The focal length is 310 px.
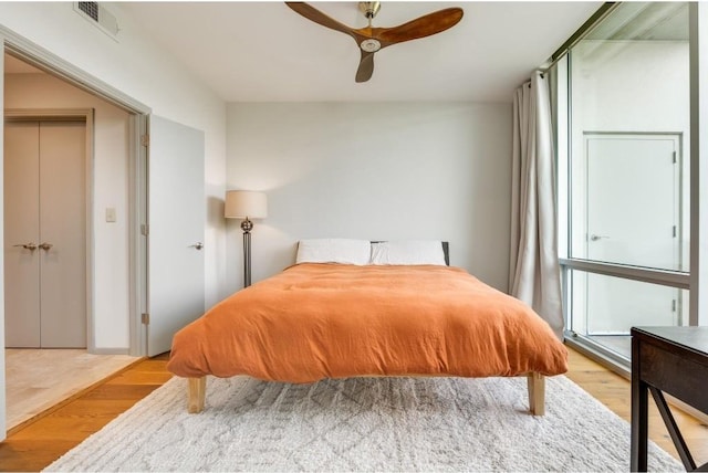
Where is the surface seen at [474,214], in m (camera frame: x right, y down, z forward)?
(1.39, -0.25, 3.63)

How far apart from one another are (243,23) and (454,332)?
2505mm

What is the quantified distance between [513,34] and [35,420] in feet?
12.8

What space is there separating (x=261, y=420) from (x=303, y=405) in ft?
0.78

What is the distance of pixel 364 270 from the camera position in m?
2.79

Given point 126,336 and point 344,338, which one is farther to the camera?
point 126,336

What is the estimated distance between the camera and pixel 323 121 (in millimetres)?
3674

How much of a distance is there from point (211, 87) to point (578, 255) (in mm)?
4007

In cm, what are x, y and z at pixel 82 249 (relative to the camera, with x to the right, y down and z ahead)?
(-237, 11, 273)

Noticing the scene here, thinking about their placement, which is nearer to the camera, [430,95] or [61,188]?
[61,188]

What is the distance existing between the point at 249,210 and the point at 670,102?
11.3ft

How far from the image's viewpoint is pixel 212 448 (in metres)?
1.41

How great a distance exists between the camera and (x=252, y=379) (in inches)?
81.4

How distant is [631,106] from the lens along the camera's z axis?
2332 mm

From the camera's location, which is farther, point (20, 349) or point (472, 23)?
point (20, 349)

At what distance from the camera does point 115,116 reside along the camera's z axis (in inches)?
100

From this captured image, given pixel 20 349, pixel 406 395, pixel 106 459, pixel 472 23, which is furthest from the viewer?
pixel 20 349

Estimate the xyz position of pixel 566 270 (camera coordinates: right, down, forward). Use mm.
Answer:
(1975, 313, 2902)

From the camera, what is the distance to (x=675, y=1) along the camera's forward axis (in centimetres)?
193

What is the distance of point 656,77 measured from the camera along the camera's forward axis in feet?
7.00

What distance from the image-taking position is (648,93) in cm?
220

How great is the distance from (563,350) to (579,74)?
2.53 m

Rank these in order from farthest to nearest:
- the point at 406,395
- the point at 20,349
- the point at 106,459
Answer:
1. the point at 20,349
2. the point at 406,395
3. the point at 106,459
